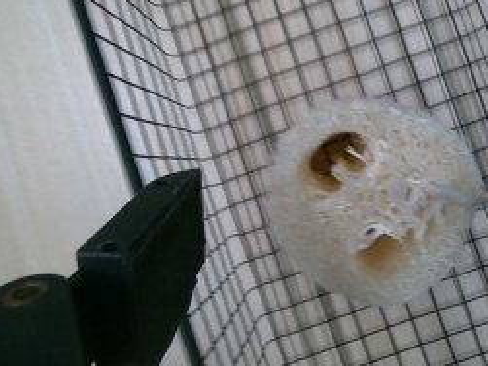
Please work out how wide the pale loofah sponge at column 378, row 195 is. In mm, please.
58

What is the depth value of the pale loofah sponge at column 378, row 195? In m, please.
0.121

